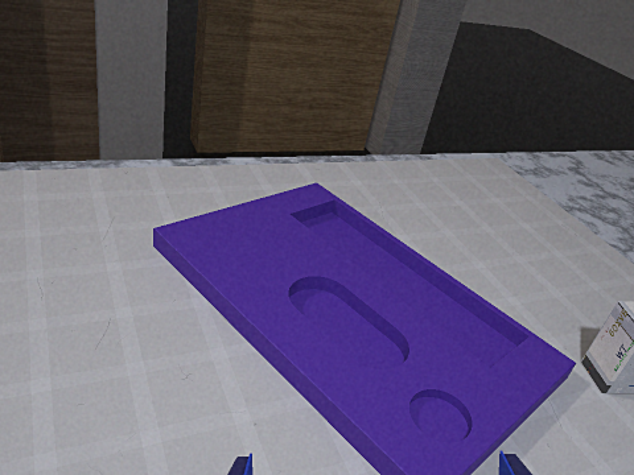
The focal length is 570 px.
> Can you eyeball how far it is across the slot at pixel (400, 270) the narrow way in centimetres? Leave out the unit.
4.1
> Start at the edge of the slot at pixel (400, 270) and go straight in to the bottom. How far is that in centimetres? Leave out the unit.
1.0
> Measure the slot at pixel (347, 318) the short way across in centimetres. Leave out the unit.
3.5
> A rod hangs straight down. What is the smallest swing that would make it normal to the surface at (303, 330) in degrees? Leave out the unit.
0
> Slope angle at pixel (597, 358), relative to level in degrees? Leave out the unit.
90
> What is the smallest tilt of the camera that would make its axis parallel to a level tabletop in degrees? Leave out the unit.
33
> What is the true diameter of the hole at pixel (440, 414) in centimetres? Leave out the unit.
2.9
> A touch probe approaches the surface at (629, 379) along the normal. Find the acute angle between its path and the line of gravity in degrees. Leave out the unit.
90
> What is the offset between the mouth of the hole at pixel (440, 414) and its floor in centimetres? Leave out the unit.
0.5
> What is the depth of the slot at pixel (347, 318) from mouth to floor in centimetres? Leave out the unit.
0.9
